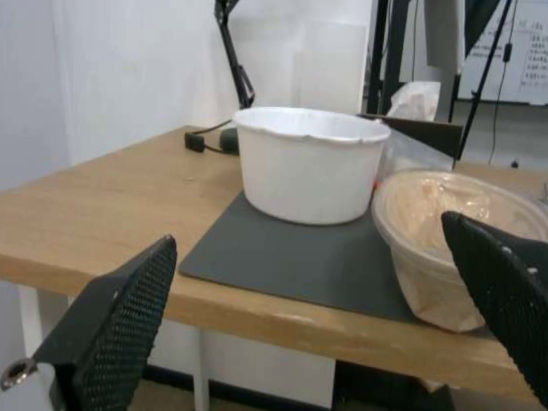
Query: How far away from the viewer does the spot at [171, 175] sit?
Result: 57.3 centimetres, roughly.
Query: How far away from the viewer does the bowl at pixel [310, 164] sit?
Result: 38.7 centimetres, roughly.
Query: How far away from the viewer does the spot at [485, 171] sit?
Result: 74.3 centimetres, roughly.
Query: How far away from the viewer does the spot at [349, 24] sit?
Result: 76.6 centimetres, roughly.
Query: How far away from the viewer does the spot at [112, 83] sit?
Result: 97.4 centimetres, roughly.
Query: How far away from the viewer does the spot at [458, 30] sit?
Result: 118.4 centimetres, roughly.
